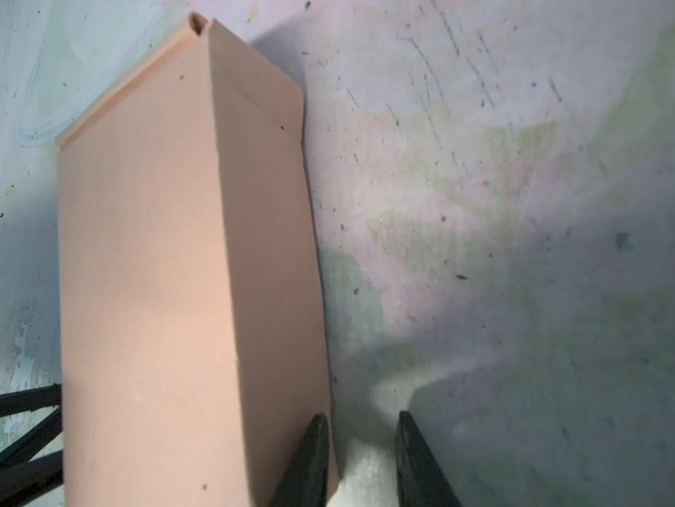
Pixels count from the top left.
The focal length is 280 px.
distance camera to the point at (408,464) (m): 0.070
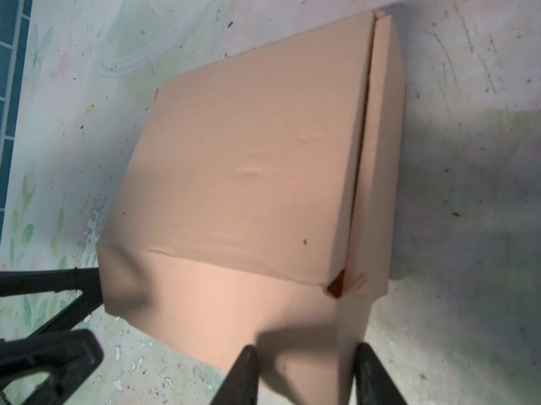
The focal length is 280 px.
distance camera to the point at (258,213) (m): 0.105
